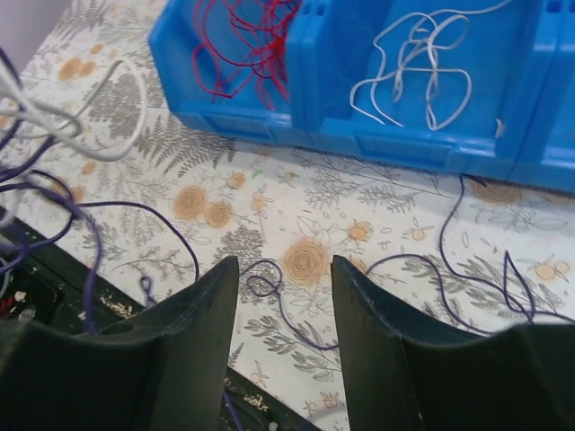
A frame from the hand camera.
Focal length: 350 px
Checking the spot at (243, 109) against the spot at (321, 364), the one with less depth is the spot at (321, 364).
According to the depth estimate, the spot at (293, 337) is 292mm from the camera.
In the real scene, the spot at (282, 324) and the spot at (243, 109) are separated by 194mm, point to point.
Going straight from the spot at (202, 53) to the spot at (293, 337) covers 287mm.
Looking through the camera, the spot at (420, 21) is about 349mm away.
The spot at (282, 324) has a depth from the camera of 299mm.
